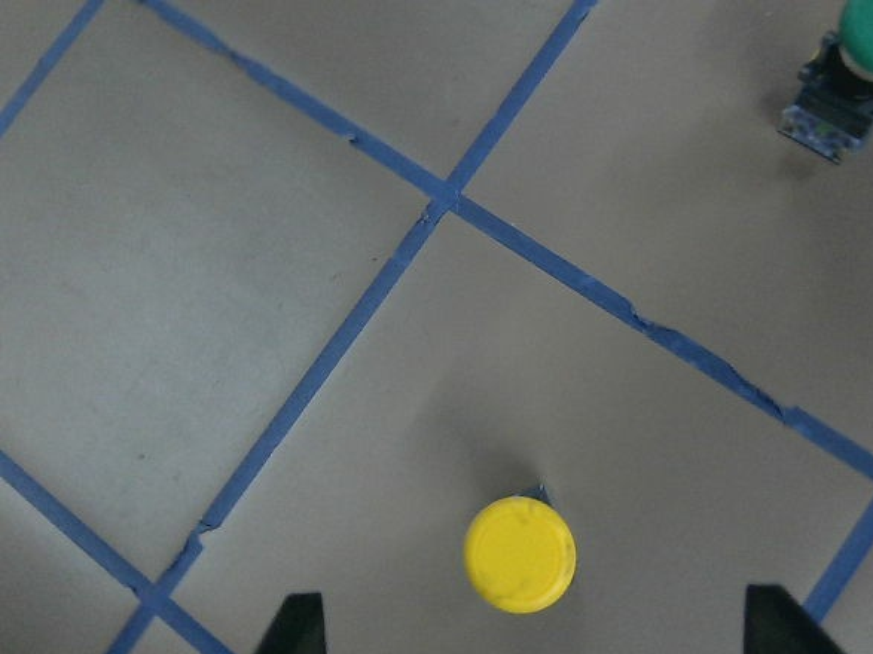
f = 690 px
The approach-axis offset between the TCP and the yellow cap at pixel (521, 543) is 7.7 cm.
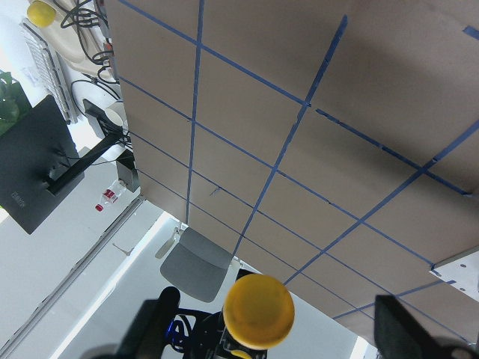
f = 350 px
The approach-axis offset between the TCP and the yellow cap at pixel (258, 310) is 5.3 cm.
